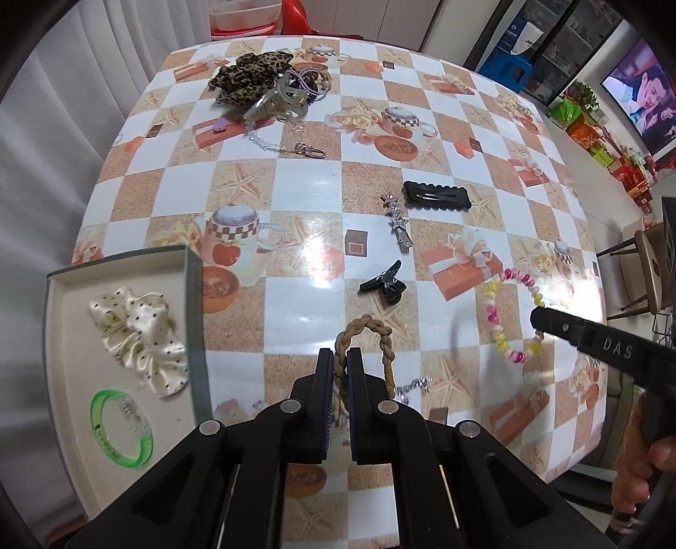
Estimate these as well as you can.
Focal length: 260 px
Question: Am I right that the surface at column 341, row 504 is closer to the camera than the surface at column 509, row 378, or not? (yes/no)
Answer: yes

Question: Am I right that the surface at column 156, row 185 is closer to the camera than the surface at column 313, row 102, or not? (yes/no)
Answer: yes

Question: Am I right that the surface at column 337, row 203 is closer to the camera than the surface at column 190, row 295, or not? (yes/no)
Answer: no

